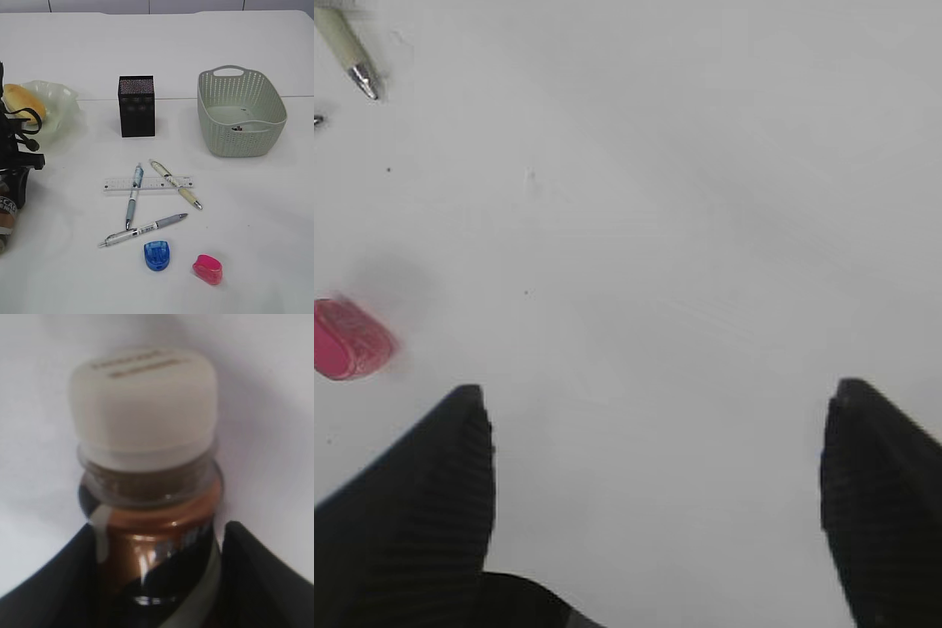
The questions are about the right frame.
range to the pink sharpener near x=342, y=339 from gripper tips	9.6 inches.
